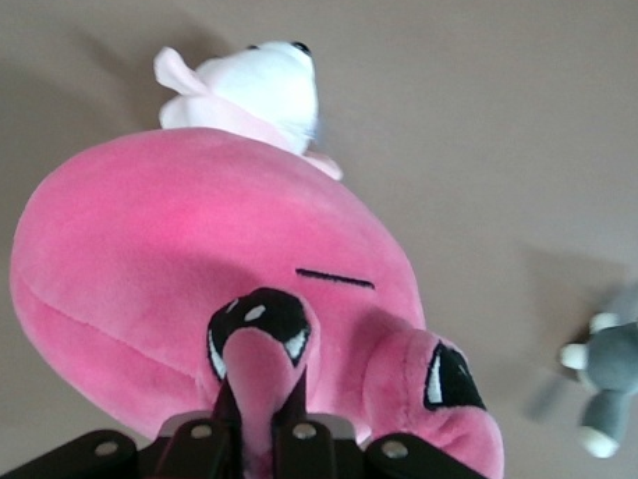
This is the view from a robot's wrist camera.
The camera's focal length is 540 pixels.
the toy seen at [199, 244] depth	186 millimetres
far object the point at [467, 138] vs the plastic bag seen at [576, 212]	Can't see any plastic bag
